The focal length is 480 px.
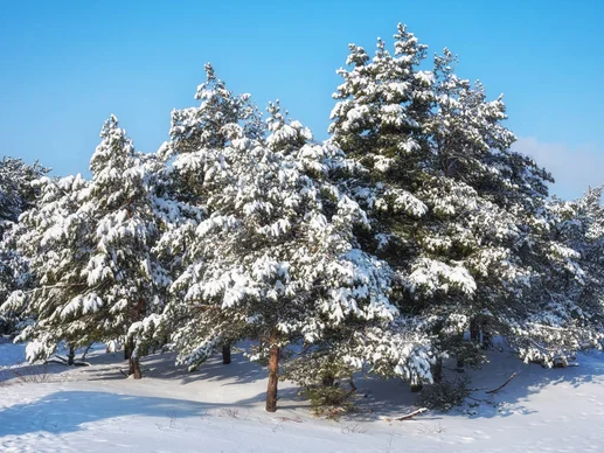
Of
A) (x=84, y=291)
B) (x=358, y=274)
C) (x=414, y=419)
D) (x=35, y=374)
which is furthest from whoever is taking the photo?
(x=35, y=374)

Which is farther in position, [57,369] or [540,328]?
[57,369]

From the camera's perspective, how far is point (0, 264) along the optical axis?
30.1 m

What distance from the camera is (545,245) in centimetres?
1836

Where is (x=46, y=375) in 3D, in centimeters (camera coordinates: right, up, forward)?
(-1109, -646, 2113)

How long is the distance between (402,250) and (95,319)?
1175 cm

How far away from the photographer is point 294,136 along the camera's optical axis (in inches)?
600

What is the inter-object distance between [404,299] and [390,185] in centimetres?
431

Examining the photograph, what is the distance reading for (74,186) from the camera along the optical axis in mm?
18367

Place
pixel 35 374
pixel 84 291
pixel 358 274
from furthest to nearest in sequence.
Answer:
pixel 35 374 > pixel 84 291 > pixel 358 274

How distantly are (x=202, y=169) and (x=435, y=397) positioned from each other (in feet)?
38.0

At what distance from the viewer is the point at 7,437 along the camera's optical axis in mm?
9485

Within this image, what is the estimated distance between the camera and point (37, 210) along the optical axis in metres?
19.2

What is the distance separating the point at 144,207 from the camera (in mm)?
18177

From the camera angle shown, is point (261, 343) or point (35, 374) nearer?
point (261, 343)

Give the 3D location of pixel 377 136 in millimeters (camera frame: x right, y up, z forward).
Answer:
(2925, 3482, 18250)

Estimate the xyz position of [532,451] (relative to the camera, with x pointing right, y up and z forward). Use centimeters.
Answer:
(621, -607, 1267)

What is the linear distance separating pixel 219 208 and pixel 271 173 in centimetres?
232

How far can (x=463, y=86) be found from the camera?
19.6 m

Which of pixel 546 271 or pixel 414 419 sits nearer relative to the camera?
pixel 414 419

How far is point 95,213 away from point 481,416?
15691mm

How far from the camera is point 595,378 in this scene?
19.6 metres

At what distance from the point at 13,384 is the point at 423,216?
15.9 m
